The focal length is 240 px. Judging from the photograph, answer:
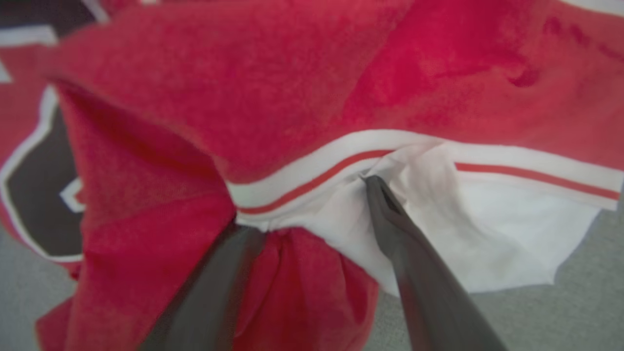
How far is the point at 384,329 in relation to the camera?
89 millimetres

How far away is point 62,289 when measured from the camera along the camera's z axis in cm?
9.4

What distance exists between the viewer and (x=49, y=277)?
0.096 m

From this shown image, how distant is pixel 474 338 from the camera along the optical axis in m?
0.048

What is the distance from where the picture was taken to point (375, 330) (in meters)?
0.090
